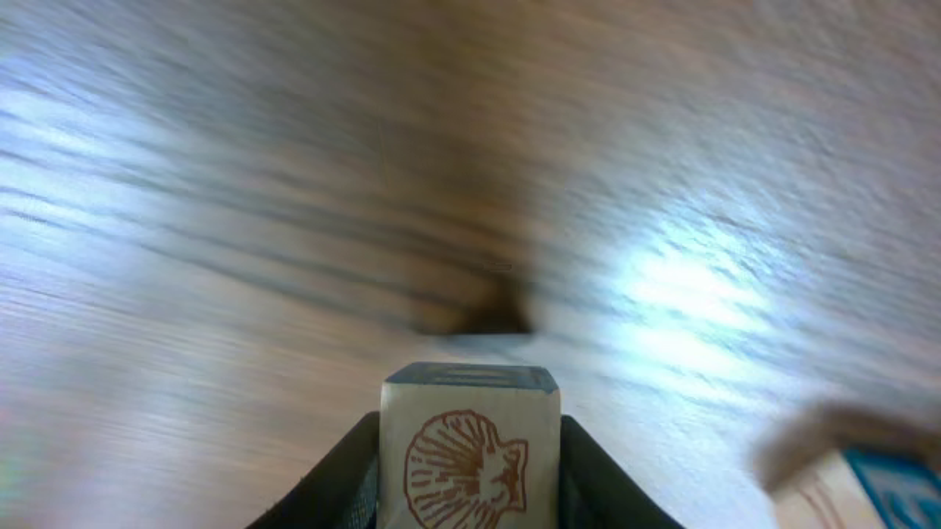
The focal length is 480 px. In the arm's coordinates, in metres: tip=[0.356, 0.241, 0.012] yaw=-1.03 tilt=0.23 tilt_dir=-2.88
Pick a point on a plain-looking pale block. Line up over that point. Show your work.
Plain-looking pale block: pixel (472, 416)
Spot straight below the gripper: (471, 359)
Gap right in the image ≈ 0.002 m
Gap up in the image ≈ 0.019 m (as if seen from straight overhead; perspective puts the point's pixel below the landing spot)
Image right, in the arm's axes = (cos(yaw), sin(yaw)) = (cos(-1.03), sin(-1.03)) = (0.515, -0.857)
Image up, in the arm's axes = (-sin(yaw), cos(yaw)) = (0.857, 0.515)
Move = gap right × image right + gap up × image up = 0.002 × (0.515, -0.857) + 0.019 × (0.857, 0.515) = (0.017, 0.008) m
New position = tip + move = (0.356, 0.241) + (0.017, 0.008) = (0.373, 0.249) m
Distance to move = √(0.017² + 0.008²) = 0.019 m
Already lined up (within 0.02 m)? 0.019 < 0.02, so yes
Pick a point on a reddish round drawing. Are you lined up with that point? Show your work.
Reddish round drawing: pixel (465, 468)
Spot straight below the gripper: (471, 359)
Gap right in the image ≈ 0.001 m
Gap up in the image ≈ 0.013 m (as if seen from straight overhead; perspective puts the point's pixel below the landing spot)
Image right, in the arm's axes = (cos(yaw), sin(yaw)) = (cos(-1.03), sin(-1.03)) = (0.515, -0.857)
Image up, in the arm's axes = (-sin(yaw), cos(yaw)) = (0.857, 0.515)
Move = gap right × image right + gap up × image up = 0.001 × (0.515, -0.857) + 0.013 × (0.857, 0.515) = (0.012, 0.006) m
New position = tip + move = (0.356, 0.241) + (0.012, 0.006) = (0.368, 0.247) m
Distance to move = √(0.012² + 0.006²) = 0.013 m
Lined up (within 0.02 m)? 0.013 < 0.02, so yes
